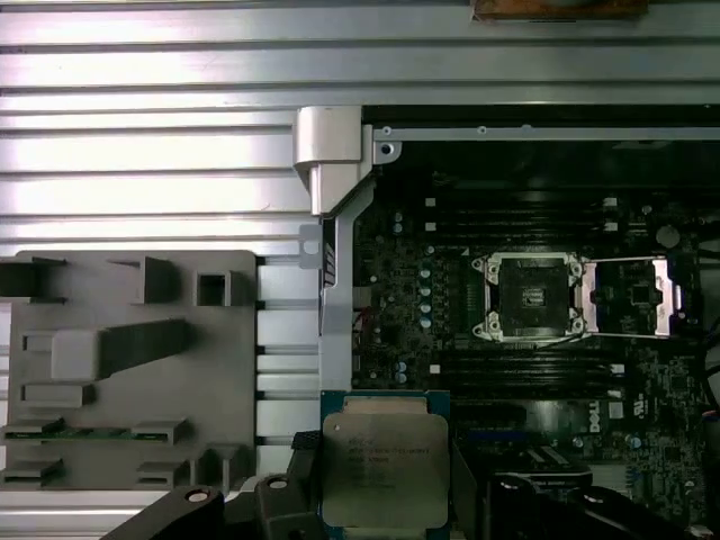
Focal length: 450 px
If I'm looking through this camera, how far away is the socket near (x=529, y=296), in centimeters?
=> It's about 37.2 cm away.
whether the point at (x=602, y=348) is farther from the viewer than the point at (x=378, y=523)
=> yes
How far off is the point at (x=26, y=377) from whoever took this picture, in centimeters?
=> 39.0 cm from the camera.
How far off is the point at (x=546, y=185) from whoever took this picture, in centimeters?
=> It's 37.1 cm away.
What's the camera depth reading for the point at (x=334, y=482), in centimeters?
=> I'd say 15.0 cm.
